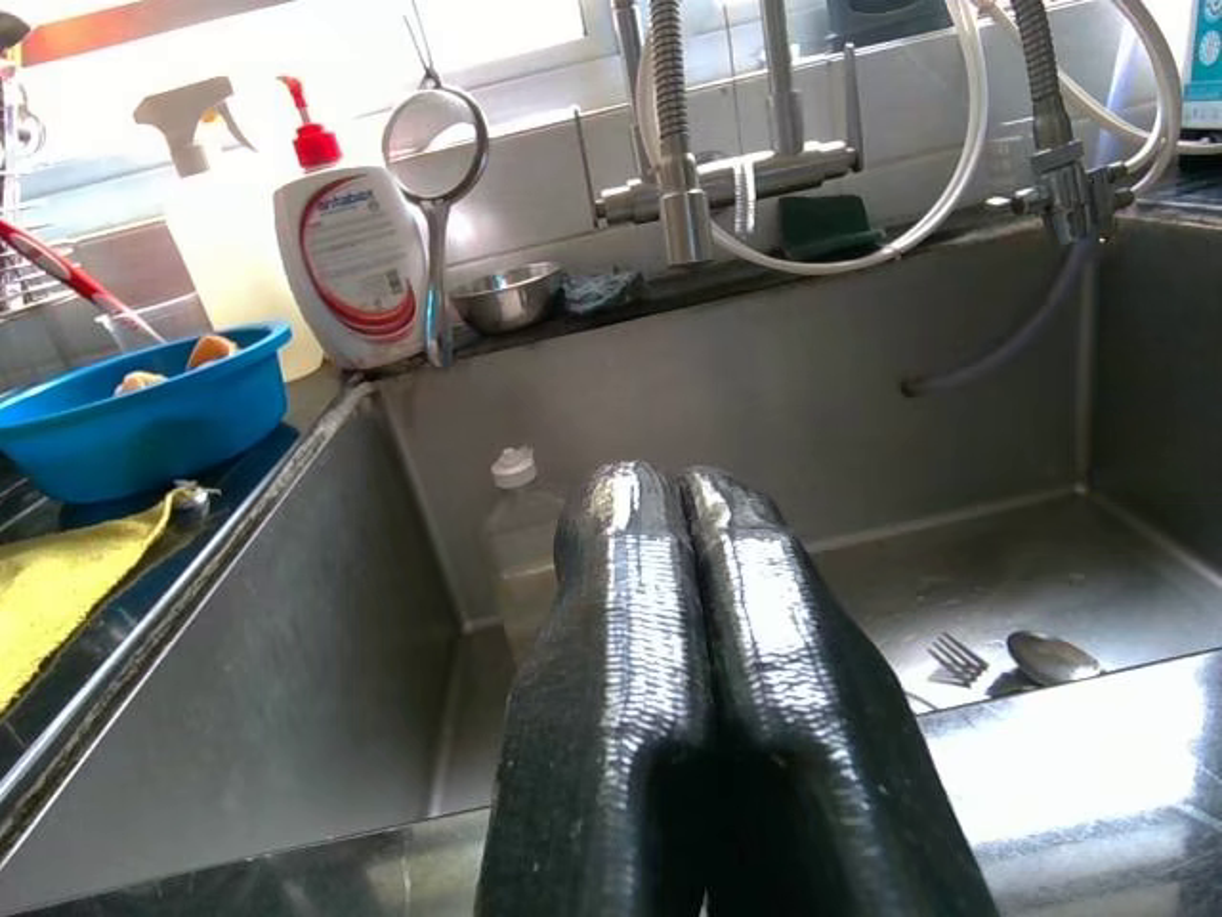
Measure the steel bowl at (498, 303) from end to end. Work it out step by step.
Actual size: about 7.5 cm
Endpoints: (460, 314), (561, 286)
Size in the image = sqrt((561 - 460)^2 + (314 - 286)^2) = 105 px
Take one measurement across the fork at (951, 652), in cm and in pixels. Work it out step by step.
Actual size: about 3.8 cm
Endpoints: (936, 637), (976, 678)
Size in the image = sqrt((976 - 936)^2 + (678 - 637)^2) = 57 px
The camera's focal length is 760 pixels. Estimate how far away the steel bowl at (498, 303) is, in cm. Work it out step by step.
Distance from the camera = focal length * actual size / size in the image = 760 * 7.5 / 105 = 54.3 cm
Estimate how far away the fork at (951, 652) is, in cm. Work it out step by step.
Distance from the camera = focal length * actual size / size in the image = 760 * 3.8 / 57 = 50.7 cm
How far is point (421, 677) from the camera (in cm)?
49.8
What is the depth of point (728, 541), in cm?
7.4
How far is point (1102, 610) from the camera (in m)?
0.50
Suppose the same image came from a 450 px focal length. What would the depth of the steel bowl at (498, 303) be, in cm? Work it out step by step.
Distance from the camera = focal length * actual size / size in the image = 450 * 7.5 / 105 = 32.1 cm
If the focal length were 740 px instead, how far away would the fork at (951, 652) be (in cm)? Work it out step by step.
Distance from the camera = focal length * actual size / size in the image = 740 * 3.8 / 57 = 49.3 cm
